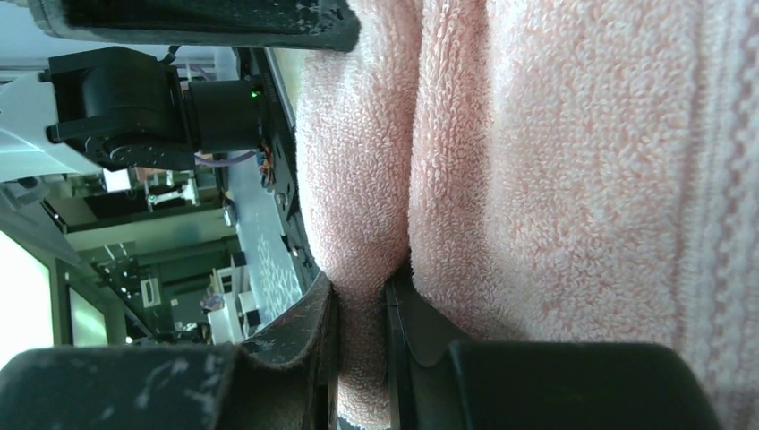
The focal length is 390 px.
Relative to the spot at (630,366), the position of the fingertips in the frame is higher.
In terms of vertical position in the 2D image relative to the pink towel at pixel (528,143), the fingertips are further down.
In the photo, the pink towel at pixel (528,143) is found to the right of the gripper.
